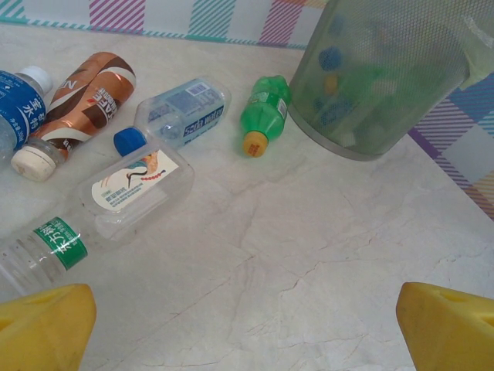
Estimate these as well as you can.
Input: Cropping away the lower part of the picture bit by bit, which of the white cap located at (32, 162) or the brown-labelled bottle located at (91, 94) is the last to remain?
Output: the brown-labelled bottle
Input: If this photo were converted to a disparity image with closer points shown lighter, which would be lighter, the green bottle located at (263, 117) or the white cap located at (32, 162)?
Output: the white cap
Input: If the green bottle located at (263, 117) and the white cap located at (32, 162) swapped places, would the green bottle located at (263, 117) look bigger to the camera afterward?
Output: yes
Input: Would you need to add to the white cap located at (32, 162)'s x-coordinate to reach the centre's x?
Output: yes
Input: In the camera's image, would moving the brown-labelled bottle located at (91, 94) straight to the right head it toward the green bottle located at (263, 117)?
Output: yes
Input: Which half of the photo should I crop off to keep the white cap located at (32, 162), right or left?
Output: right
